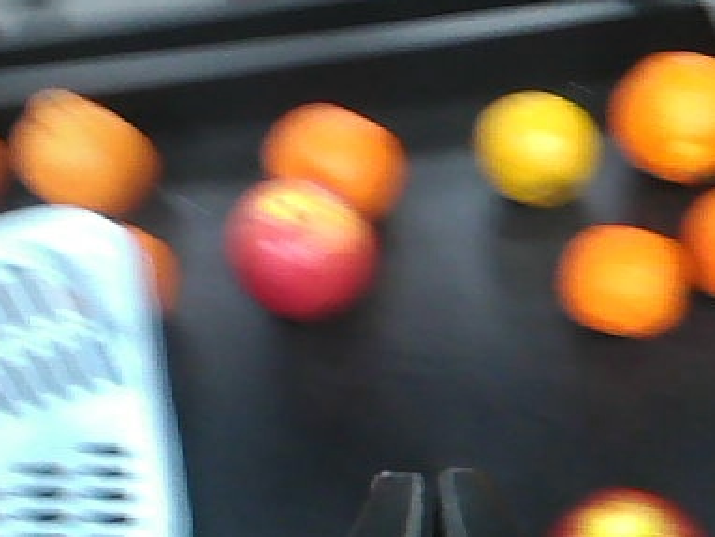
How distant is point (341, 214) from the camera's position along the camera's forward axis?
0.63 m

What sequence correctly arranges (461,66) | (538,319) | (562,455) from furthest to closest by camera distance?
(461,66)
(538,319)
(562,455)

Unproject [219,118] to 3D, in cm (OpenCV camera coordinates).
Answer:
(-12.2, -13.3, 85.3)

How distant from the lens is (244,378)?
0.64 m

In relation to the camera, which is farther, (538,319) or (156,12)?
(156,12)

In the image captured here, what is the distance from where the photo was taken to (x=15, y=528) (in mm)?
583

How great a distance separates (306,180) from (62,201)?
0.22 metres

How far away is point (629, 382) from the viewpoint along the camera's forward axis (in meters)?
0.58

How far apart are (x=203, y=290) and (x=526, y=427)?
0.28 metres

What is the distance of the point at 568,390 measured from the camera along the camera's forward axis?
0.58 m

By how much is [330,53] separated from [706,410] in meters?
0.44

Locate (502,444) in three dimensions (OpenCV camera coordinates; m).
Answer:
(0.089, 0.109, 0.564)

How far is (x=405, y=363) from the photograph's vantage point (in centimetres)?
62.4

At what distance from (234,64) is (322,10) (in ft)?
0.40

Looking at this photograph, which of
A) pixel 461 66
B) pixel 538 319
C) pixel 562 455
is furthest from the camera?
pixel 461 66

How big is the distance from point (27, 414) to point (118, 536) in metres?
0.12

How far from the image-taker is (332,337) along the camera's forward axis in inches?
25.76

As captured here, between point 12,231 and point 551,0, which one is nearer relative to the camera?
point 12,231

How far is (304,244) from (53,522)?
231 mm

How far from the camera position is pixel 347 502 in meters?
0.56

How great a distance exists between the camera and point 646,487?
1.722 ft

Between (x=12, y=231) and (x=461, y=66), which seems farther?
(x=461, y=66)

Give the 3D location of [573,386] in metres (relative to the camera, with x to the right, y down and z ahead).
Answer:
(0.138, 0.076, 0.585)
